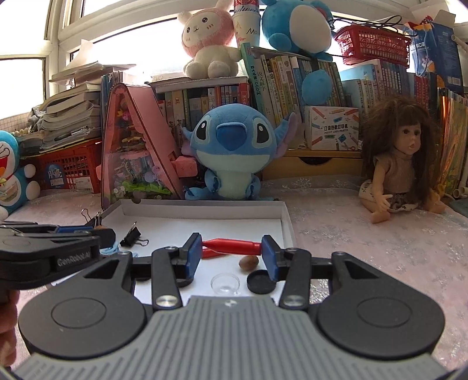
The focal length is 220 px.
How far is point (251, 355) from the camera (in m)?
0.037
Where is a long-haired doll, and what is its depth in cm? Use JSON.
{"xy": [398, 147], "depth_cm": 31.6}
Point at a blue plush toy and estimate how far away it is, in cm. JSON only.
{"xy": [234, 140], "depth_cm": 33.1}
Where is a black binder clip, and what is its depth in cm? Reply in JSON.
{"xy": [132, 238], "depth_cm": 29.5}
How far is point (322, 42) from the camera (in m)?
0.430
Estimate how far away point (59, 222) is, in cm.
34.5
